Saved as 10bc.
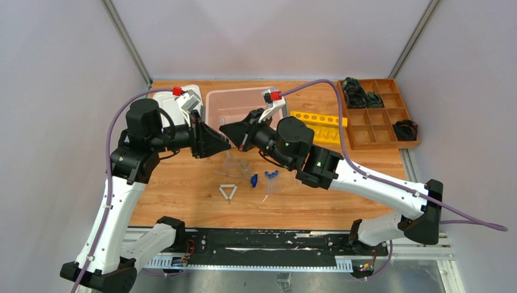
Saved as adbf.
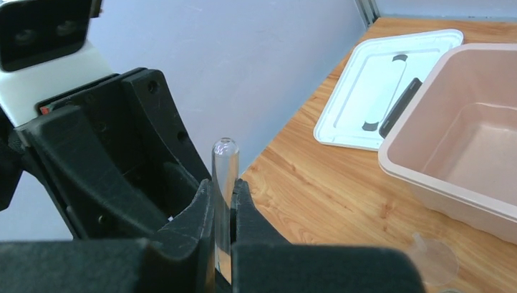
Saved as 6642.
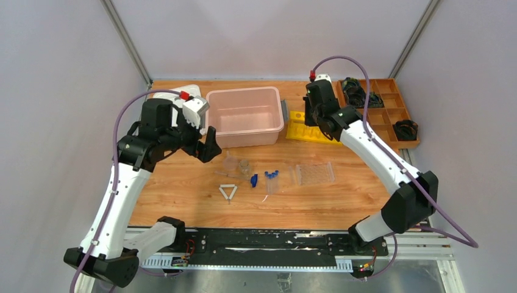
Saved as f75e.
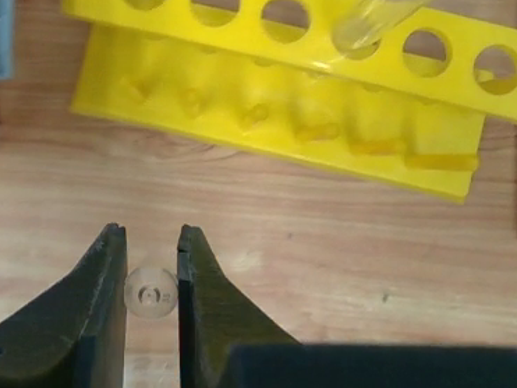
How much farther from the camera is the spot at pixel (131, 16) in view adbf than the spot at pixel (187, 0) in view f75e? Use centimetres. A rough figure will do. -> 28
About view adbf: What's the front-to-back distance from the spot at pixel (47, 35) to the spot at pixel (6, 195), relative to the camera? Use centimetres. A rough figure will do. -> 7
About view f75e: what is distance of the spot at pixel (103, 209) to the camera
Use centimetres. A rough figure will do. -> 35
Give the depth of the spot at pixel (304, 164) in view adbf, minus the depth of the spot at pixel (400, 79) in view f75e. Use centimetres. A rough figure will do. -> 38
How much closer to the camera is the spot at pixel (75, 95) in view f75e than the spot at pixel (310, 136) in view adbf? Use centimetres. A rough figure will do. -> 36
